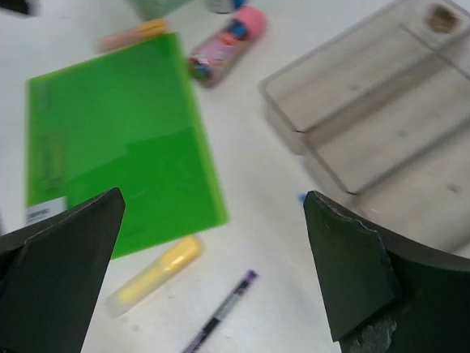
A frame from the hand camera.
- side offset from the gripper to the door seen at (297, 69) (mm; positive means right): not in frame
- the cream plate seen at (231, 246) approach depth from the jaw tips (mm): not in frame
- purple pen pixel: (223, 308)
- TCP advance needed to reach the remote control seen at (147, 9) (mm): not visible
